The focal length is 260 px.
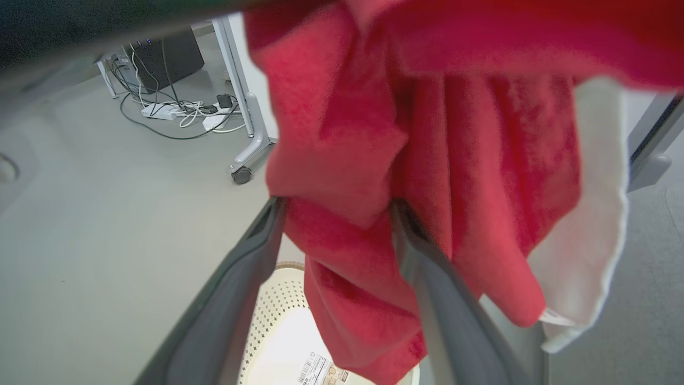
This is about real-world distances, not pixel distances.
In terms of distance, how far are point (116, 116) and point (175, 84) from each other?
52.4 cm

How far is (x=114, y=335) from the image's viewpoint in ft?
1.758

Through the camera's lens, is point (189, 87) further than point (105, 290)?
Yes

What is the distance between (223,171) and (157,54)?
1.119 meters

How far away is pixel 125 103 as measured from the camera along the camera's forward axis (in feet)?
4.874

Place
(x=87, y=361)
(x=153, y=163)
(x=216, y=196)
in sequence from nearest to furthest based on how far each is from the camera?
(x=87, y=361) → (x=216, y=196) → (x=153, y=163)

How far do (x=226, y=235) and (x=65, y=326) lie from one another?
39.5cm

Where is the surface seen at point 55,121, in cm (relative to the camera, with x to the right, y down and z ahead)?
(-163.9, -40.3, 141.9)

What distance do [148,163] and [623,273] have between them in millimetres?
1313

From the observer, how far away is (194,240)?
714mm

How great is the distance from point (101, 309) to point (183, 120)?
37.17 inches

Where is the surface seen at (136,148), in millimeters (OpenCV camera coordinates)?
(-878, -184, 1107)

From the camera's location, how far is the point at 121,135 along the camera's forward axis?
1206mm

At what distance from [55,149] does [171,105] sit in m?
0.557

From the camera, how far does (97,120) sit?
1.357 m

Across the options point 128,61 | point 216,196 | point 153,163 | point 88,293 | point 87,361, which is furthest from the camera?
point 128,61

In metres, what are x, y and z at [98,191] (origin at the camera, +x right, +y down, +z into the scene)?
(-0.865, 0.003, 0.907)

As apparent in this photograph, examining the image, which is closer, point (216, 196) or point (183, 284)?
point (183, 284)

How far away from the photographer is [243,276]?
0.227 ft

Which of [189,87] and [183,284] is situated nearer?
[183,284]

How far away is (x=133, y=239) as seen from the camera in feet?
2.395

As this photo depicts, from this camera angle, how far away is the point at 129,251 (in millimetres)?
700

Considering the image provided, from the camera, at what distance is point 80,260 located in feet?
2.257
